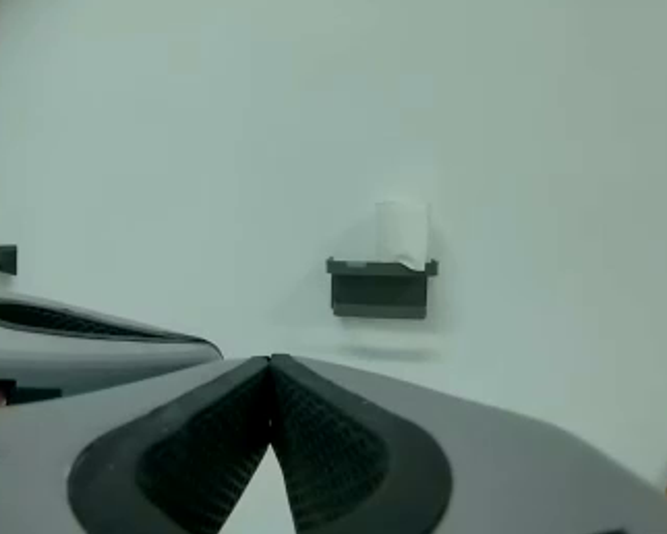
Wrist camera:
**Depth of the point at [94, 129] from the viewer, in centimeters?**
approximately 62.1 centimeters

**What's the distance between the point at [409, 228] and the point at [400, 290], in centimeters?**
approximately 13.9 centimeters

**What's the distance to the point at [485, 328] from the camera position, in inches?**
approximately 22.6 inches

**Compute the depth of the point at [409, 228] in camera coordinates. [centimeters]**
approximately 46.9 centimeters

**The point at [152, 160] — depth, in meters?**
approximately 0.610 meters

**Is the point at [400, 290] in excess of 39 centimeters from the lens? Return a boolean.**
true

